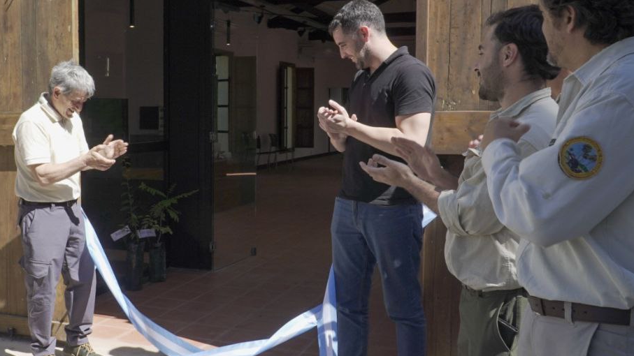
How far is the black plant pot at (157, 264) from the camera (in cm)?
705.1
